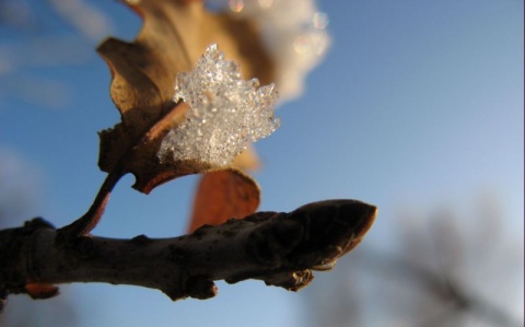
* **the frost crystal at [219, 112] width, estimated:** 12 millimetres
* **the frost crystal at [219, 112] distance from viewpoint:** 83 millimetres
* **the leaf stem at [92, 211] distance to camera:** 72 millimetres
